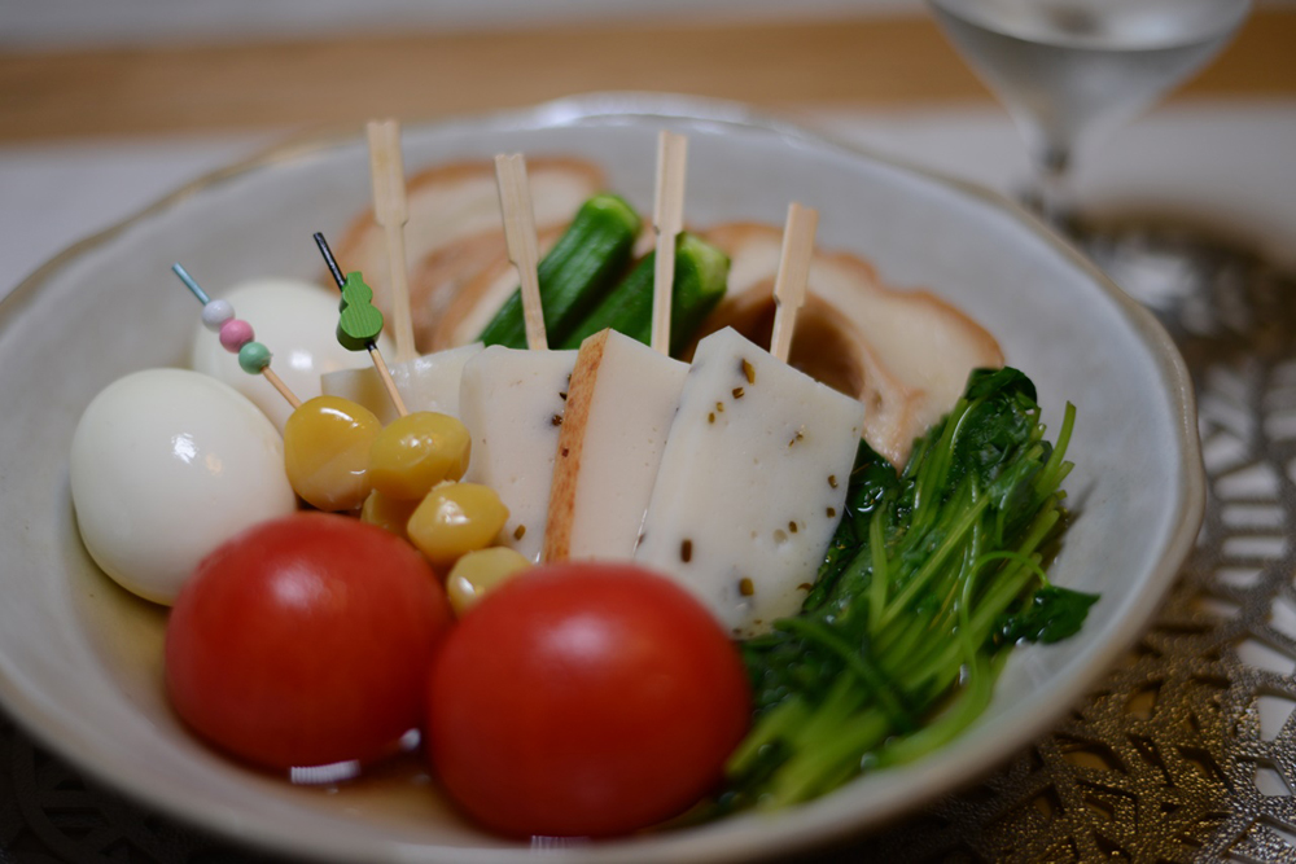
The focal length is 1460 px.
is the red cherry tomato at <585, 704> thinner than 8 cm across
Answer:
yes
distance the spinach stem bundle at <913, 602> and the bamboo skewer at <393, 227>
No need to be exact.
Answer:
14 cm
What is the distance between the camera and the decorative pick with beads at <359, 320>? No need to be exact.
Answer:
29 cm
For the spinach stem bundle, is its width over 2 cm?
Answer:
yes
